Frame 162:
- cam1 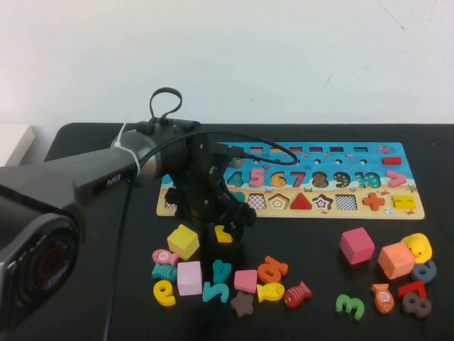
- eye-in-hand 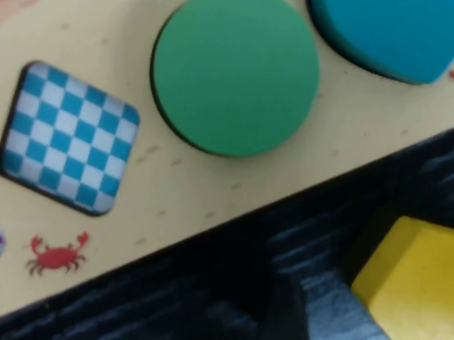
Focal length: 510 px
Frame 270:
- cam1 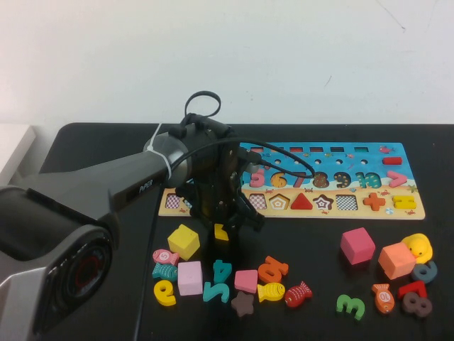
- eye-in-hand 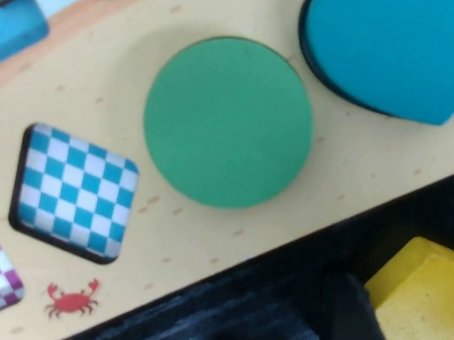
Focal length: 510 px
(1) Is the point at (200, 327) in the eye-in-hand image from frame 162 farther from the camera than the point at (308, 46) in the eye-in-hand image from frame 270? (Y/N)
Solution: Y
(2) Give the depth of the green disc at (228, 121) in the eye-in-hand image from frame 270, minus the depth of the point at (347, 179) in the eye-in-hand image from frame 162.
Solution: -0.9 inches
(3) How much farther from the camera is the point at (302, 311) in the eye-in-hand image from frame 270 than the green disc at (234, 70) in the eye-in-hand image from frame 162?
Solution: 0.8 inches
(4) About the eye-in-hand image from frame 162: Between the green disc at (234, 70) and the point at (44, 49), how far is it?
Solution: 1.5 inches
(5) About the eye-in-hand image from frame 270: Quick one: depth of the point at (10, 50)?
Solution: 4.1 inches
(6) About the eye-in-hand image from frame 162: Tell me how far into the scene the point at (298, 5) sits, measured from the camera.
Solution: 4.2 inches
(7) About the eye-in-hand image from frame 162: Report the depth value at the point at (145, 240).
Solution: 4.4 inches
